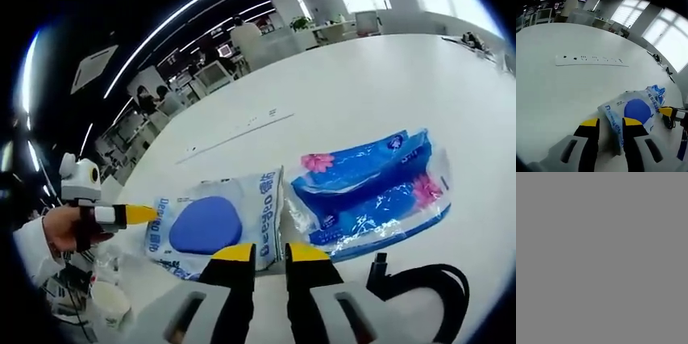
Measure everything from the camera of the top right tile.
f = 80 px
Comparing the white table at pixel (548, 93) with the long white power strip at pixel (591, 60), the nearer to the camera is the white table.
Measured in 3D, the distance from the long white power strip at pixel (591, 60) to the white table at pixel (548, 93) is 168 mm.
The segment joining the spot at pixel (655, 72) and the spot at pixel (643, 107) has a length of 473 mm.
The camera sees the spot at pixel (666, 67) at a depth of 969 mm.
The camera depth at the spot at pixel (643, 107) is 186 mm.
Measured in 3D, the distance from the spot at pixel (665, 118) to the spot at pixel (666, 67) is 1281 mm.
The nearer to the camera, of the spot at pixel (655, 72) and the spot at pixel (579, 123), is the spot at pixel (579, 123).
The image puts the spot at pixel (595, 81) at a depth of 193 mm.
